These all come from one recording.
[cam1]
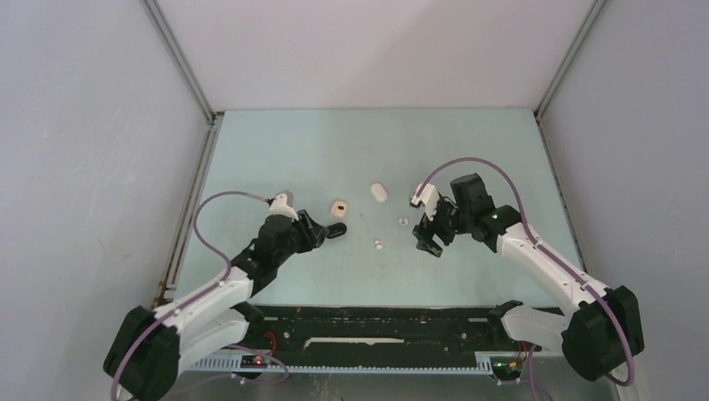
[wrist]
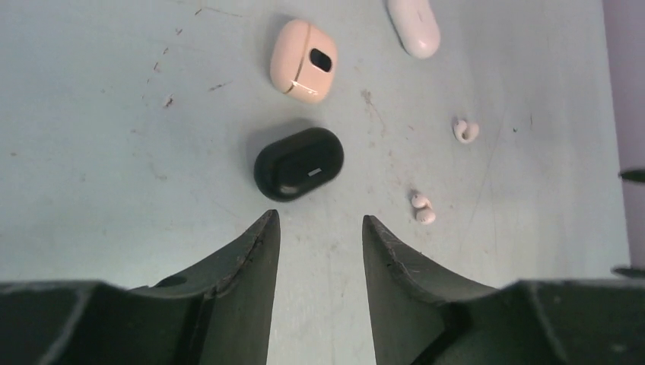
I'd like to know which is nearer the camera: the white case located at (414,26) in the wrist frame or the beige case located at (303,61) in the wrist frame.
the beige case

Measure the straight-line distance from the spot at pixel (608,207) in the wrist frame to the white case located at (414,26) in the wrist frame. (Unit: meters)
0.518 metres

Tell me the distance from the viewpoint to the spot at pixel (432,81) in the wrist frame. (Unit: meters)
0.321 metres

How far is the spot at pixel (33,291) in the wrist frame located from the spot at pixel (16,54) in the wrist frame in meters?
0.182 metres

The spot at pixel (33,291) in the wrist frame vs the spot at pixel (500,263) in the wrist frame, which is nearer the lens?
the spot at pixel (33,291) in the wrist frame

